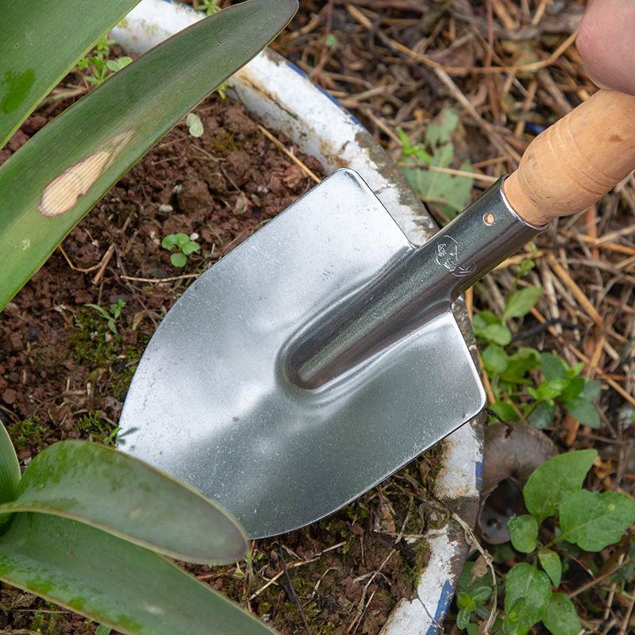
Estimate, in the real 3D scene, the distance from the small seedling near (436, 157) to the metal shaft near (407, 291).
=> The direct distance between the small seedling near (436, 157) and the metal shaft near (407, 291) works out to 8.3 in.
Estimate, in the real 3D scene, the distance from point (540, 298) to the metal shovel blade near (251, 389).
=> The direct distance between point (540, 298) and the metal shovel blade near (251, 389) works out to 9.1 in.
Estimate, in the real 3D scene, the distance from point (155, 190) to the weed near (528, 363).
=> The direct distance between point (155, 190) and the weed near (528, 363) works out to 8.8 in.
Estimate, in the real 3D scene, the distance from point (285, 117) to point (371, 465).
=> The direct distance between point (285, 117) and point (371, 465) works out to 6.7 in.
